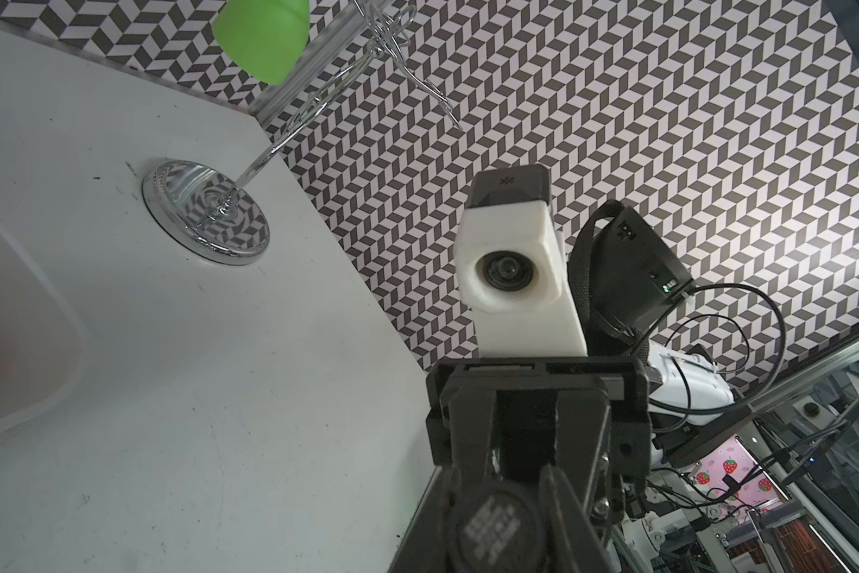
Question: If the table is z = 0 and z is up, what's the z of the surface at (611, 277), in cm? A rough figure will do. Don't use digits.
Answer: Thirty-nine centimetres

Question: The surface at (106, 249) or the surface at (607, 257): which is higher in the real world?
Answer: The surface at (607, 257)

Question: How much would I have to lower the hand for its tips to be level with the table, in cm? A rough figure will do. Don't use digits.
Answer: Thirty-three centimetres

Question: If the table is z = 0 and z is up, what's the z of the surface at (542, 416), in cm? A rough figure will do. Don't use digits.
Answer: Thirty-three centimetres

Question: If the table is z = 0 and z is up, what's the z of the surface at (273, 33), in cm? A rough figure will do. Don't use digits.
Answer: Twenty-three centimetres

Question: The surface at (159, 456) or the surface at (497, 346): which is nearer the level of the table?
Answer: The surface at (159, 456)

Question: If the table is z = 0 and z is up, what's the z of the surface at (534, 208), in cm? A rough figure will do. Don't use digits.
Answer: Thirty-seven centimetres

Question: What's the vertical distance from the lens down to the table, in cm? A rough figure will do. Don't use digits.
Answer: Thirty-eight centimetres

